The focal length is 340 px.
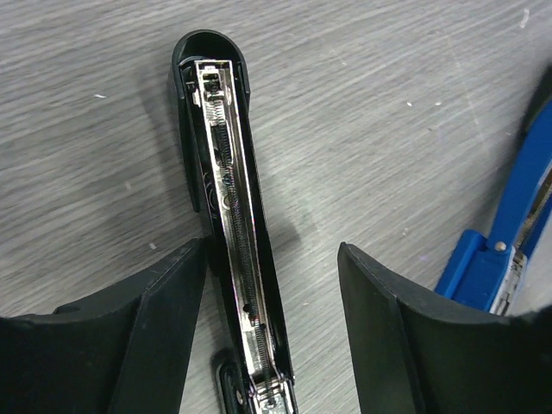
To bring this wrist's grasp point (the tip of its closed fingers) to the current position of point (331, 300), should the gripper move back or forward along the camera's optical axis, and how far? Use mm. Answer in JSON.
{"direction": "forward", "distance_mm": 34}

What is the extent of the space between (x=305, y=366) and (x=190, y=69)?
15.7 centimetres

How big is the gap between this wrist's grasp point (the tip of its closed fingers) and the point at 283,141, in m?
0.05

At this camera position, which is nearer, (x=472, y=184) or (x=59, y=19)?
(x=59, y=19)

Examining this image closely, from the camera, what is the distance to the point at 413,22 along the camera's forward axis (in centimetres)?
18.0

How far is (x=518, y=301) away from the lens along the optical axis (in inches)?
9.64

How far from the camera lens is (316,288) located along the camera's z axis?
0.585 feet

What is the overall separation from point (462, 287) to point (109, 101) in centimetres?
21.2

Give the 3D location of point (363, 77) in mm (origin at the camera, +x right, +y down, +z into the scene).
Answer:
(45, -67, 172)

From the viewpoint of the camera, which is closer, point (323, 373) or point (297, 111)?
point (297, 111)

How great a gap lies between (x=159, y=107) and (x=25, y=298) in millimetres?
92

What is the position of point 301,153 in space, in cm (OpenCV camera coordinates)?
(1.2, -2.7, 16.5)

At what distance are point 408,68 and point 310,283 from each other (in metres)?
0.13

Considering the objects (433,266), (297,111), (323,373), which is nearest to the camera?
(297,111)

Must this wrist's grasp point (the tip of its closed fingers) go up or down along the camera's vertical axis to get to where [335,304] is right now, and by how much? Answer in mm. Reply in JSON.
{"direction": "down", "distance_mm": 35}

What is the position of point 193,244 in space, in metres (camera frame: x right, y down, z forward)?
(-0.033, 0.014, 0.134)

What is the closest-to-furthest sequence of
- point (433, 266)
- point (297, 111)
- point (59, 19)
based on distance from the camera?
point (59, 19)
point (297, 111)
point (433, 266)

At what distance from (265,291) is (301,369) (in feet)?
0.23

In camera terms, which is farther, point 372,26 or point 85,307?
point 372,26

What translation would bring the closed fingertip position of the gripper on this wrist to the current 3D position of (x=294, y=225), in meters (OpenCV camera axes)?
(0.011, -0.008, 0.019)

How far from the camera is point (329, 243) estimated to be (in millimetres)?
178

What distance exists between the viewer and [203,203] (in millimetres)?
139

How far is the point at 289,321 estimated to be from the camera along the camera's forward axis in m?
0.17

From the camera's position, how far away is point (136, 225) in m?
0.14

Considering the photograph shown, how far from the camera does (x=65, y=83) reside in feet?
0.41

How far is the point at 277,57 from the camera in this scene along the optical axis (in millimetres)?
154

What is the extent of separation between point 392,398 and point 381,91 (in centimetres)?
14.7
